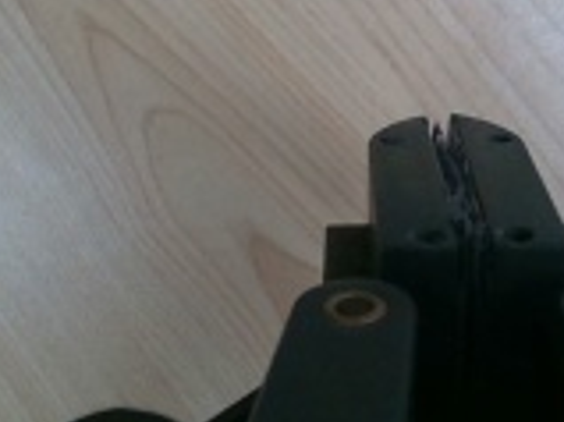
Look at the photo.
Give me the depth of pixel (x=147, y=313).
The depth is 21.0 centimeters.

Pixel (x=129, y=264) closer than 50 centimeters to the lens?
yes

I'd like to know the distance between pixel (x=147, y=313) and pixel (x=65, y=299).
The distance is about 2.3 centimeters.

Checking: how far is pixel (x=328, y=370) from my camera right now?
I'd estimate 6.6 centimeters.

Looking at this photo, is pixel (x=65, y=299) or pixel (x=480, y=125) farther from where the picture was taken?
The farther one is pixel (x=65, y=299).

